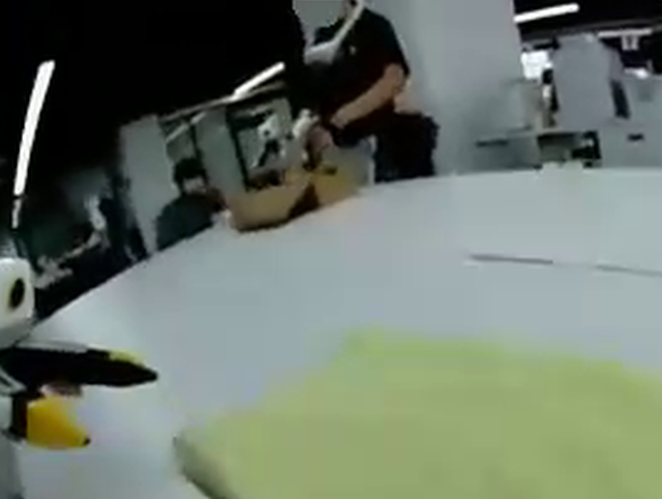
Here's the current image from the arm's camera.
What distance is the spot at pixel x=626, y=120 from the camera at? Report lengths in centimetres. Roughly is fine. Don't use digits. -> two hundred eighteen centimetres
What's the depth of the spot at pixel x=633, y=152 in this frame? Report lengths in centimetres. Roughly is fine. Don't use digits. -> two hundred fifteen centimetres
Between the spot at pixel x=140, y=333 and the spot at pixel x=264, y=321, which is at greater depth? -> the spot at pixel x=140, y=333
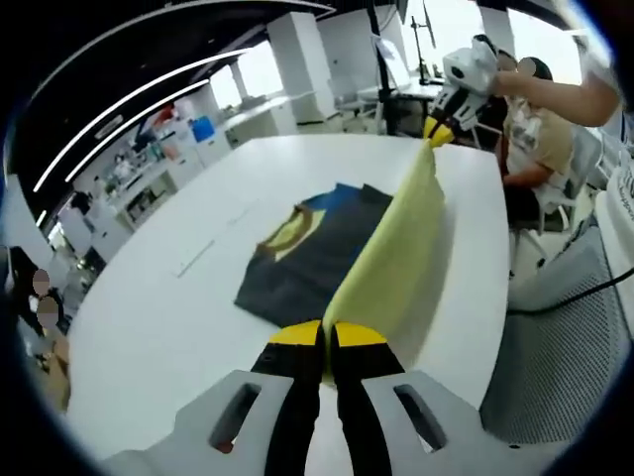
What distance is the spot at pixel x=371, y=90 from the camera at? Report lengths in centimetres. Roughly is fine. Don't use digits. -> one hundred seventy-eight centimetres
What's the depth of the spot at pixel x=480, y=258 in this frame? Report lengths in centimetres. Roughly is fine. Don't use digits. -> twenty-six centimetres
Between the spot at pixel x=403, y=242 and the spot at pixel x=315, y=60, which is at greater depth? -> the spot at pixel x=315, y=60
